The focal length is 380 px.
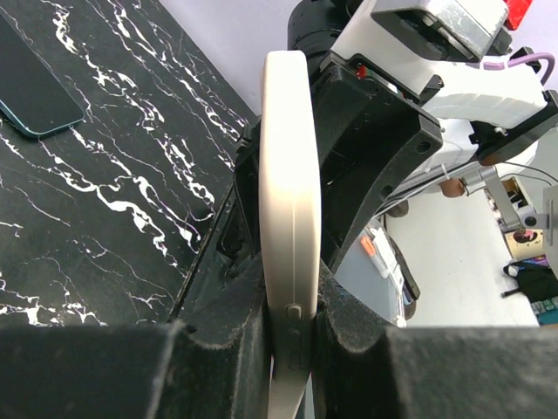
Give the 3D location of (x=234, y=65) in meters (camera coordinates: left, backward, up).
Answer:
(0.081, -0.707, 0.267)

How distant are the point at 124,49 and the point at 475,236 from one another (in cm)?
251.7

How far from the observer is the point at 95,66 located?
45.5cm

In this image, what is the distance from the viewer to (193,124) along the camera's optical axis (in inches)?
22.18

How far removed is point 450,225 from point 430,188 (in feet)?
6.442

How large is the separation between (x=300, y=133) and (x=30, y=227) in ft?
1.056

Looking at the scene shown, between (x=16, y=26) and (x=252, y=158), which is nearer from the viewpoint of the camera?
(x=252, y=158)

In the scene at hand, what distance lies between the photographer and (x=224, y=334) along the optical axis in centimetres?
6.9

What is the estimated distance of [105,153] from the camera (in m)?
0.413

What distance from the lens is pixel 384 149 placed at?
0.210m

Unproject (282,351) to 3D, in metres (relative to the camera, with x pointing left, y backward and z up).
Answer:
(-0.001, -0.095, -0.036)

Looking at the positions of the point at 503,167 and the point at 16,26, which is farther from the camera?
the point at 503,167

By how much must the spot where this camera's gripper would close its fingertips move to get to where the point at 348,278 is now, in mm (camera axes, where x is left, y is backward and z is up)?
(-137, -611, -122)

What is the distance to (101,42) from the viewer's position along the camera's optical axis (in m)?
0.479

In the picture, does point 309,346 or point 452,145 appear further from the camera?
point 452,145

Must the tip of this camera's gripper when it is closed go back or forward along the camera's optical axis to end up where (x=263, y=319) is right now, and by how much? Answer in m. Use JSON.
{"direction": "back", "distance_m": 0.058}

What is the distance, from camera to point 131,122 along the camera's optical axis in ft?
1.519

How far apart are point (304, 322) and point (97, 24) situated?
20.88 inches

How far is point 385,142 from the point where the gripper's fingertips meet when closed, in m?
0.100

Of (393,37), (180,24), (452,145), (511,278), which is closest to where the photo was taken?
(393,37)

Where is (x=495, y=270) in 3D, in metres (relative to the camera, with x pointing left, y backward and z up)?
(-1.394, -2.342, -0.390)

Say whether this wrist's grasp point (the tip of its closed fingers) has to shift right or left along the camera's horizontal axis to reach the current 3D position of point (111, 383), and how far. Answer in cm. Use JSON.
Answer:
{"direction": "left", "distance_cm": 1.8}

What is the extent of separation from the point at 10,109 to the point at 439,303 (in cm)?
253.1

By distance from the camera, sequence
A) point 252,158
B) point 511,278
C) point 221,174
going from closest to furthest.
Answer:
point 252,158 → point 221,174 → point 511,278

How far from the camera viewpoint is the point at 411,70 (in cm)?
19.7

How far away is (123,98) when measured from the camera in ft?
1.540

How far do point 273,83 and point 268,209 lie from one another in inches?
1.50
